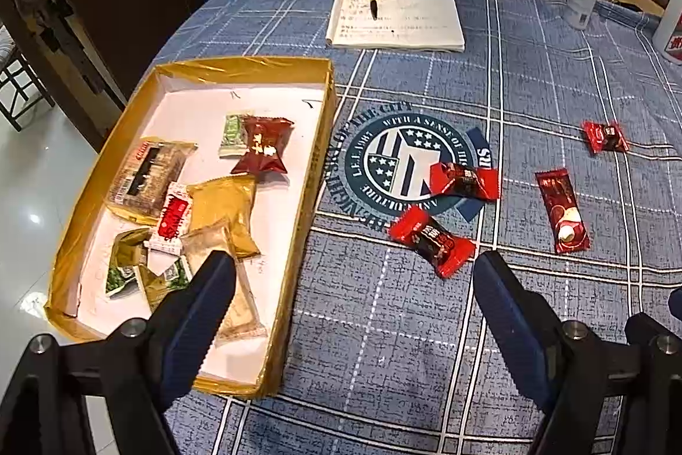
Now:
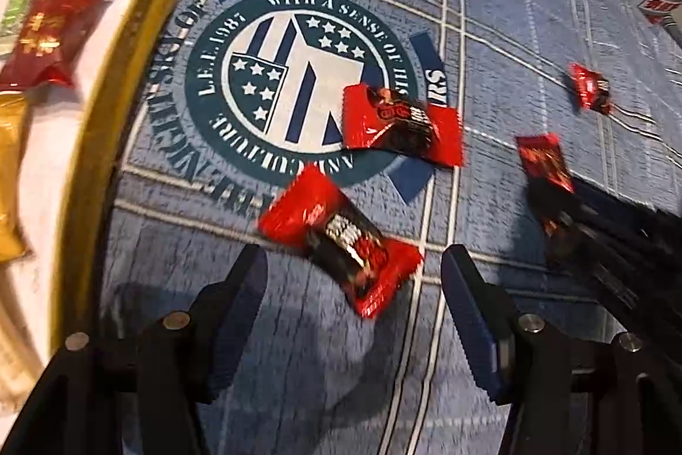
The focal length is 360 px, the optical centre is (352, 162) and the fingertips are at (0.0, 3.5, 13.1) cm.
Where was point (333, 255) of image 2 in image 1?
[427, 245]
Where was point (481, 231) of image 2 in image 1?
[515, 235]
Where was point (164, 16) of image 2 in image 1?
[328, 136]
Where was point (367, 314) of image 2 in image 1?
[446, 278]
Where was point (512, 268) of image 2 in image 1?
[537, 256]
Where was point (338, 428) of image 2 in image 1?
[430, 344]
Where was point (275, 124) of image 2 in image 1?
[394, 187]
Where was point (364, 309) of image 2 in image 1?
[442, 270]
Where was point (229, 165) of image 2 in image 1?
[372, 208]
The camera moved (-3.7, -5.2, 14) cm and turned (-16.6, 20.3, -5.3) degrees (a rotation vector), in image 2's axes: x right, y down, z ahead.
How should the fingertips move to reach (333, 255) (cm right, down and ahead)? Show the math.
In image 1: (427, 245)
Lens distortion: small
Corrected for the turn = (427, 245) rotated by (16.6, -20.3, 5.3) degrees = (294, 139)
Parallax in y = 139 − 255 = -116 px
Pixels from centre = 139 − 162 = -23 px
Depth = (focal length × move down − pixels from centre × move ahead) ÷ parallax = (360 × (-5.2) − (-23) × 14) ÷ (-116) = (-1872 − (-322)) ÷ (-116) = -1550 ÷ (-116) = 13.4 cm
Right of the camera = (x − centre x) × depth ÷ focal length = (333 − 352) × 13.4 ÷ 360 = -0.7 cm
Down from the camera = (y − centre y) × depth ÷ focal length = (255 − 162) × 13.4 ÷ 360 = 3.5 cm
Offset = (right, down, depth) − fingertips = (-0.7, 3.5, 13.4) − (0.0, 3.5, 13.1) = (-0.7, 0.0, 0.3) cm
Between the fingers? yes
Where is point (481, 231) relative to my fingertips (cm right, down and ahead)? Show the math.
In image 1: (515, 235)
Lens distortion: too large to triangulate
Depth by eye ≈ 17.3 cm
Right of the camera ≈ 6.5 cm
Down from the camera ≈ 3.5 cm
Offset = (right, down, depth) − fingertips = (6.5, 3.5, 17.3) − (0.0, 3.5, 13.1) = (6.5, 0.0, 4.2) cm
Between the fingers? no
